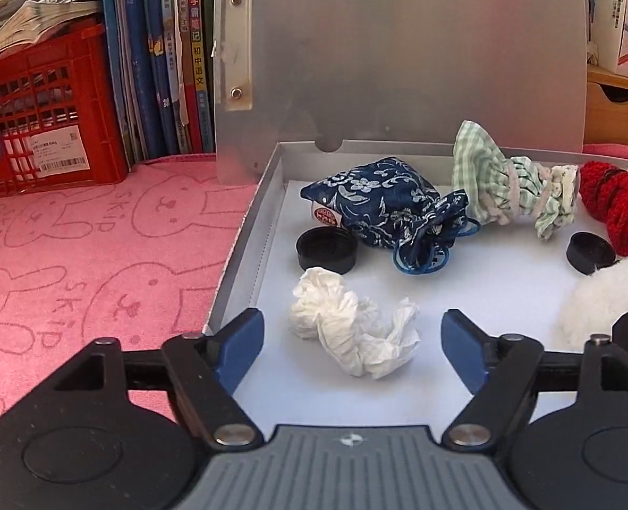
Operator: Is the red crate near <19, 124> nearer to the camera than the open grey box near <240, 252>, or the other way round?
Robot: the open grey box
Operator: which is deeper the green checked pouch near <503, 188> or the spot at pixel <101, 346>
Robot: the green checked pouch near <503, 188>
Operator: Depth of the blue floral pouch near <381, 204> from the viewer?
Robot: approx. 21 cm
Operator: The raised lid near <402, 39> is it farther from camera than the crumpled white tissue near <354, 323>?
Robot: yep
